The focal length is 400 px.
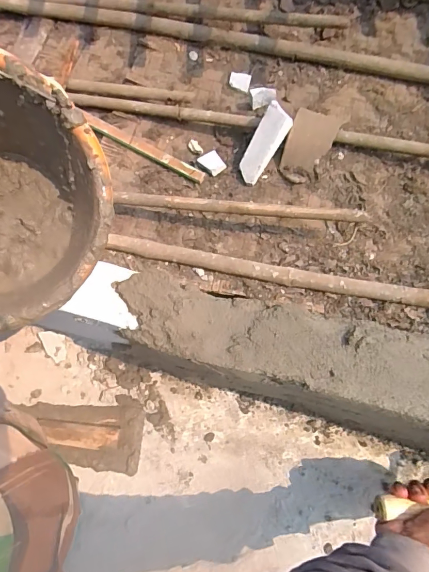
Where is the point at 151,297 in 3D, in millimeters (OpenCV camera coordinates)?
(-76, 14, 476)

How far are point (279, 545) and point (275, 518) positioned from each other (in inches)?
1.42

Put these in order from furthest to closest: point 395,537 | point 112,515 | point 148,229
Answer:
1. point 148,229
2. point 112,515
3. point 395,537

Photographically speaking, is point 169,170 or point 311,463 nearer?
point 311,463

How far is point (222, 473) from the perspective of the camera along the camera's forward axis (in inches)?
24.75

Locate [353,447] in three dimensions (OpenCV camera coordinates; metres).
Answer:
(0.218, 0.255, 0.628)

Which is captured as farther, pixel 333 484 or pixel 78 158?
pixel 333 484

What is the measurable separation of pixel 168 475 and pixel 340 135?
46.26 inches

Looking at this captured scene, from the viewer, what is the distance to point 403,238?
1.269 metres

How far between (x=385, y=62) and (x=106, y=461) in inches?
63.41

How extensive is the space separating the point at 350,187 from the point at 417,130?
0.362 metres

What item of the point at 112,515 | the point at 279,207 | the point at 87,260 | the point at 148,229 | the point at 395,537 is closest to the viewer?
the point at 87,260

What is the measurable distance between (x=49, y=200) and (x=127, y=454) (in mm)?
409

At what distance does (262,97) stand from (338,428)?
1.207m

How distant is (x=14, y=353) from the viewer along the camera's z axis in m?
0.712

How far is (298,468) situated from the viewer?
0.623 metres

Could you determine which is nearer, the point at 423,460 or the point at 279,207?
the point at 423,460

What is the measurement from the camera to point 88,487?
62.6cm

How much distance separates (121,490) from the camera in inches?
24.68

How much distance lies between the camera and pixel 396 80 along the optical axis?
147.3cm

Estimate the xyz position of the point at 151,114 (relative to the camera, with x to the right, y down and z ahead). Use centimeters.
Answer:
(-23.0, -62.6, 144.2)

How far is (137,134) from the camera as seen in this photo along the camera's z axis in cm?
146.5

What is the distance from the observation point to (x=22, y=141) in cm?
44.9
